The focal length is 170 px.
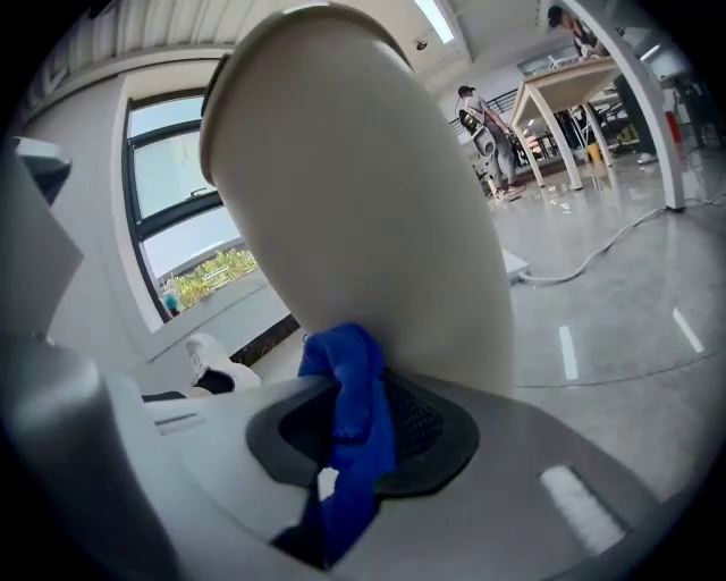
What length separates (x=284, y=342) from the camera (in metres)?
0.771

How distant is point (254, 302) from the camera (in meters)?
0.747

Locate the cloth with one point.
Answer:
(342,460)

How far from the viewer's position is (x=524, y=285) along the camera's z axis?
0.953ft

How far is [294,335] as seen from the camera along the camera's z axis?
2.631ft

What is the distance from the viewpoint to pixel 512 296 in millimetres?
289

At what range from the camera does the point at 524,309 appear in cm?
24.2

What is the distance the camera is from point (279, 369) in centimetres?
54.0

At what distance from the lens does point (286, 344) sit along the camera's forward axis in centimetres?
73.6
